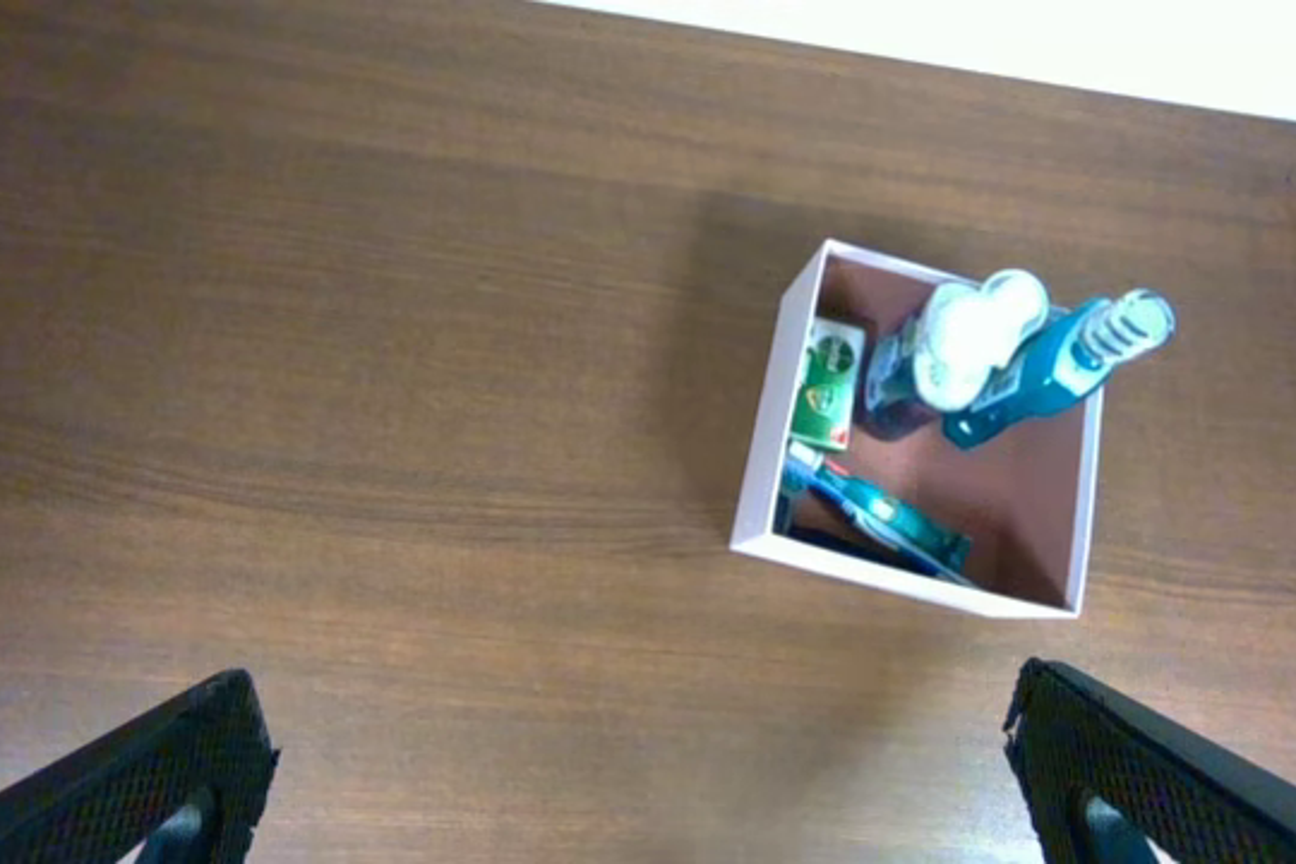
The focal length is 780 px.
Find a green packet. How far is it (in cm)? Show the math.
Pixel: (836, 339)
Opposite edges: (817, 448), (838, 322)
Span in the image = sqrt((838 - 817)^2 + (448 - 322)^2) = 128 px
Real span: about 9.1 cm
Distance = focal length * real span / span in the image = 780 * 9.1 / 128 = 55.5 cm
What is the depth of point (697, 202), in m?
0.584
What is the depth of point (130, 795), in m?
0.071
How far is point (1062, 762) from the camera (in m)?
0.085
